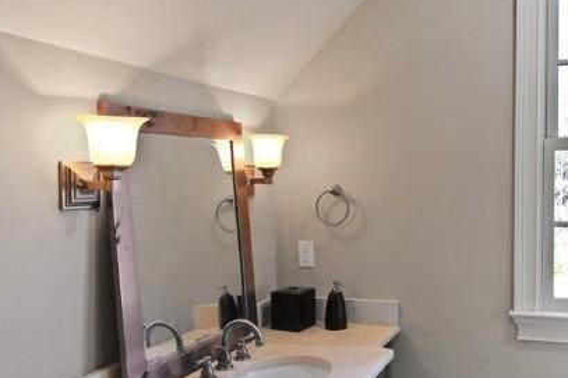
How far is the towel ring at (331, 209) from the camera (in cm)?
315.0
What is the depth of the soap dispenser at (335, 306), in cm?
304.3
